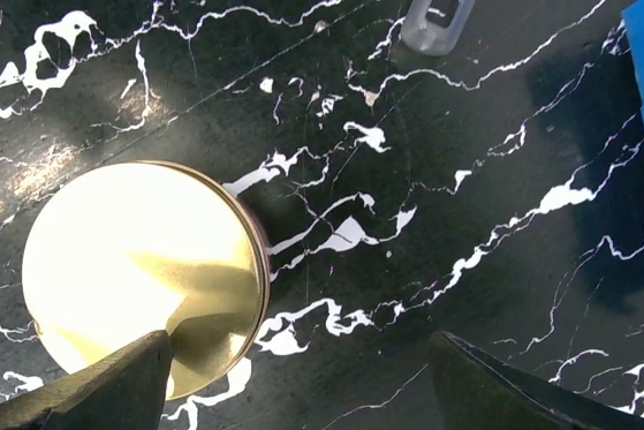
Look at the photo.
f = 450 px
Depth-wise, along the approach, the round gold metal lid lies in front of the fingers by twenty-three millimetres.
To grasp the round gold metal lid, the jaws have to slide left.
